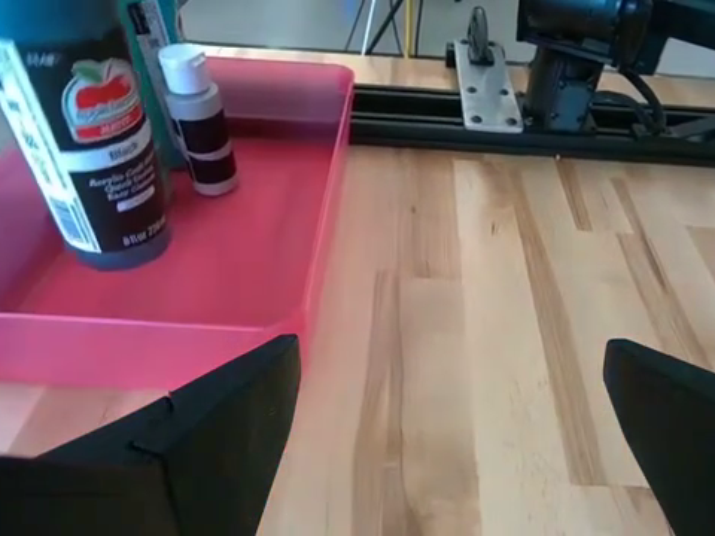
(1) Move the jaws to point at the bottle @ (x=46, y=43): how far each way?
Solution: left by 16.1 centimeters, then up by 7.7 centimeters
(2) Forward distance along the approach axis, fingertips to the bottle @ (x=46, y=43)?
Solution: about 12.1 centimeters
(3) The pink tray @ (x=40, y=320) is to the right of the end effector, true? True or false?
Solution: false
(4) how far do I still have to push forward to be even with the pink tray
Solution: about 7.7 centimeters
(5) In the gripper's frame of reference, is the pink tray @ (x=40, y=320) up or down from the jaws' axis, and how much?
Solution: down by 2.9 centimeters
